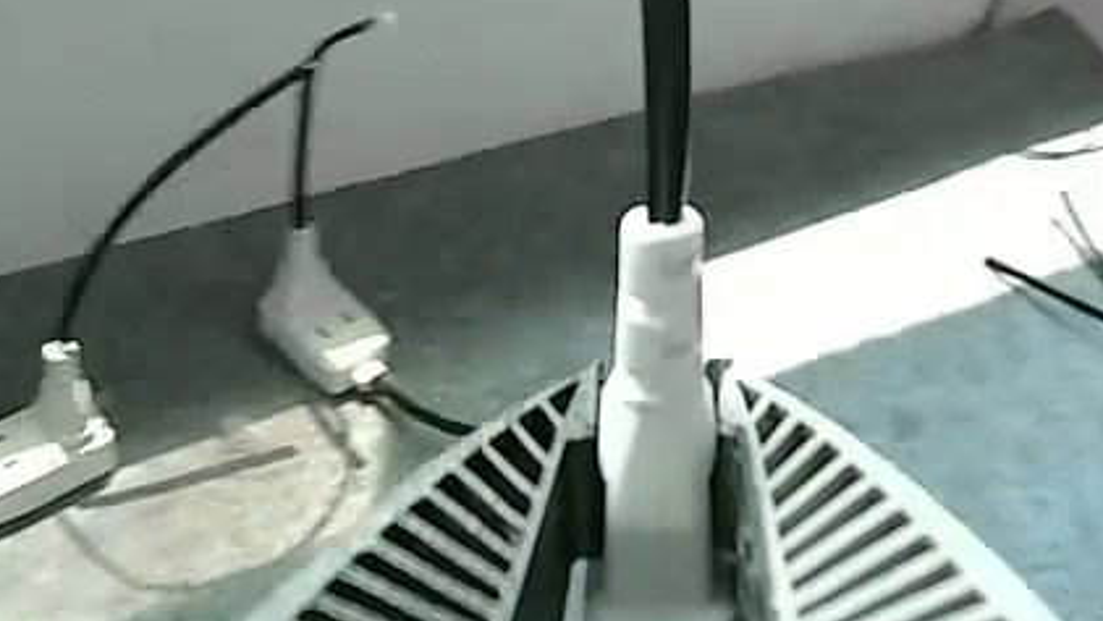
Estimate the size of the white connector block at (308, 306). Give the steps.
Real size ~ 6.4 cm
Endpoints: (279, 265), (362, 383)
Apparent size = sqrt((362 - 279)**2 + (383 - 265)**2) = 144 px
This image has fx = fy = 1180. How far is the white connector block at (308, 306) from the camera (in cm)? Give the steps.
Distance = focal length * real size / apparent size = 1180 * 6.4 / 144 = 52.4 cm
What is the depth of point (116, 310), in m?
0.512
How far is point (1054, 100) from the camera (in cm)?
68.0
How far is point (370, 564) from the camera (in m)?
0.104
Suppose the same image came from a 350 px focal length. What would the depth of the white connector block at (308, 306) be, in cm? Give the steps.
Distance = focal length * real size / apparent size = 350 * 6.4 / 144 = 15.6 cm
